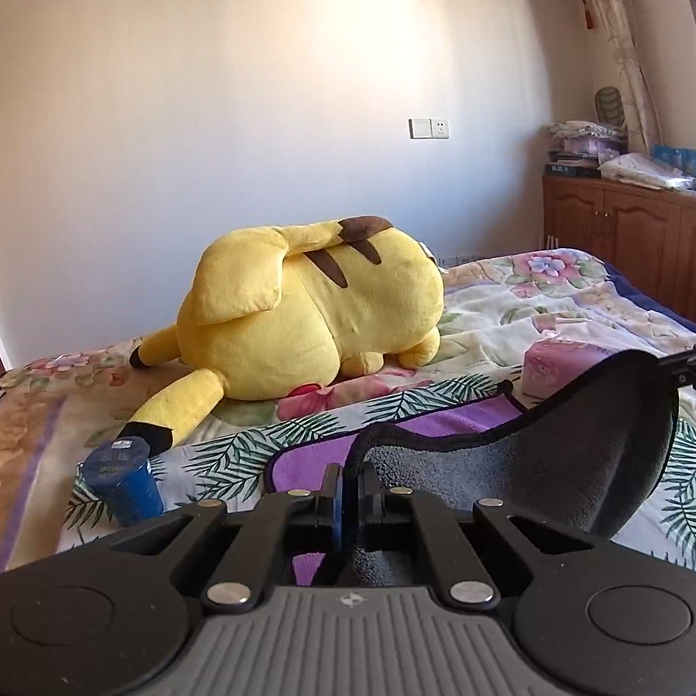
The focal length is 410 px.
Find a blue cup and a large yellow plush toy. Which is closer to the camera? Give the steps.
Blue cup: pixel (123, 481), depth: about 28.8 cm
Large yellow plush toy: pixel (311, 321), depth: about 51.4 cm
Depths: 28.8 < 51.4
Answer: blue cup
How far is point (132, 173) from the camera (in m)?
1.158
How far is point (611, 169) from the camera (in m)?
1.201
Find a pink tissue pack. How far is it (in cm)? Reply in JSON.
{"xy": [565, 365], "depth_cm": 40.6}
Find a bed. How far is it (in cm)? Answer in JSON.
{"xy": [469, 374], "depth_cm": 50.1}
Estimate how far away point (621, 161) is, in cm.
117.8
